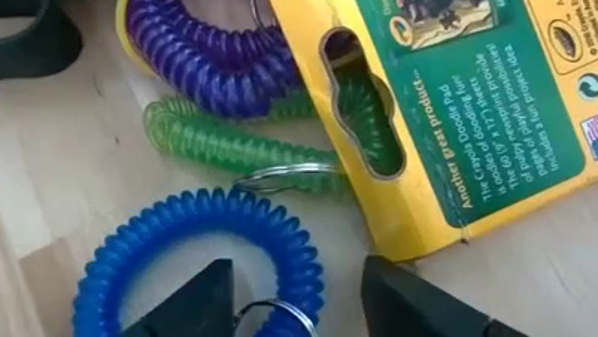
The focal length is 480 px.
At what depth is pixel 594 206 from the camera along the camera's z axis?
13.4 centimetres

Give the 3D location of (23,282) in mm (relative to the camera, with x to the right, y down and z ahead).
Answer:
(-76, 31, 127)

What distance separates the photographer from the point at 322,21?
0.372 ft

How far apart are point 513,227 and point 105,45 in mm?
128

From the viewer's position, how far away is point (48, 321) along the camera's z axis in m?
0.124

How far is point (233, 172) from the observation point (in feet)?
0.415

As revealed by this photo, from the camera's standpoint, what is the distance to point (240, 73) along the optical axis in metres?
0.123

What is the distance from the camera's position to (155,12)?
12.6cm

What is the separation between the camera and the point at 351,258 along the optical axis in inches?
5.09

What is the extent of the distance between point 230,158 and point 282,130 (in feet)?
0.055

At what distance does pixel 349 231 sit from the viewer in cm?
13.0

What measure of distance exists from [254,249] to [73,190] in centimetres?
5.6

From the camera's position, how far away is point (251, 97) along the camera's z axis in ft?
0.399

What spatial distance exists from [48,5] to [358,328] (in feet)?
0.385

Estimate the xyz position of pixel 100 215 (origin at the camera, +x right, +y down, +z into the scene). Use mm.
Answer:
(-56, 13, 132)

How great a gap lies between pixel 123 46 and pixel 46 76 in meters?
0.029

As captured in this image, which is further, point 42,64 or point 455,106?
point 42,64

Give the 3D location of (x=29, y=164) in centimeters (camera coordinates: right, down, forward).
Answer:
(-7.8, -0.1, 13.6)

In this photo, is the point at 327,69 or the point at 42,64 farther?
the point at 42,64
